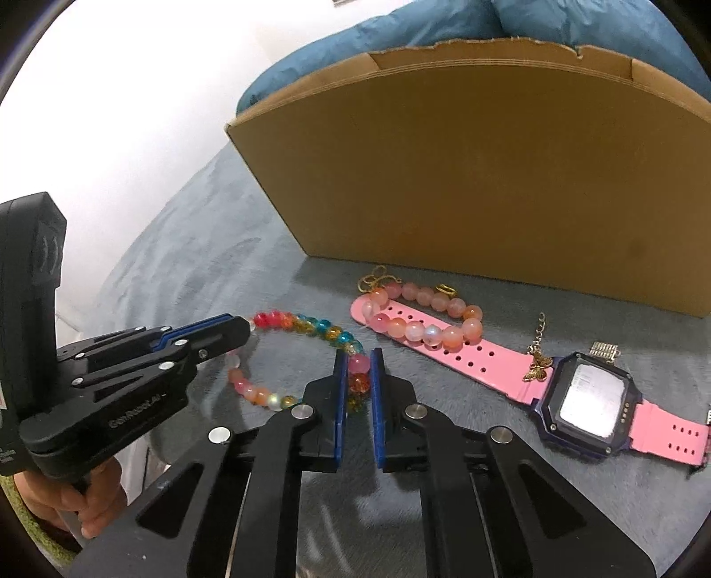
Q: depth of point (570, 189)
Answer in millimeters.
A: I'd say 71 mm.
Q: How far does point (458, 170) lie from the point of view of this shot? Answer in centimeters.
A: That's 9.0 cm.
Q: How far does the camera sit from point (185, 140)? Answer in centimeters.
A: The camera is 105.8 cm from point (185, 140).
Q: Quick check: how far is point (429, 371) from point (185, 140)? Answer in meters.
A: About 1.597 m apart.
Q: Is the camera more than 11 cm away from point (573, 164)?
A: no
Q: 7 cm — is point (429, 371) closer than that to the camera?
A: no
